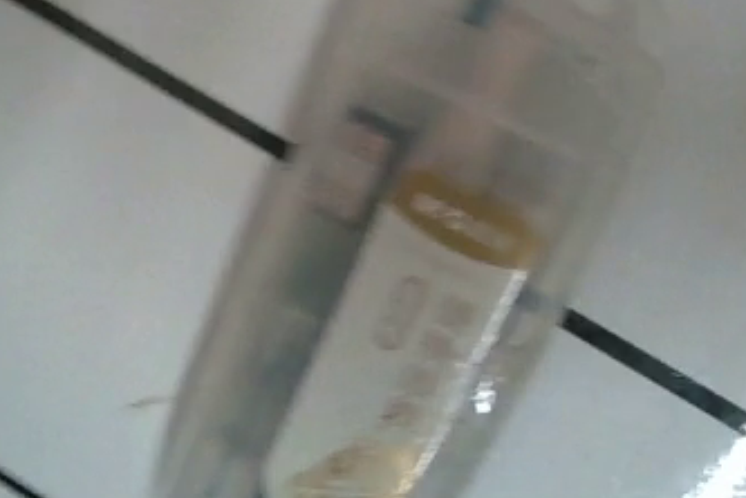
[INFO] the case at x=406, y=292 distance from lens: 13 cm
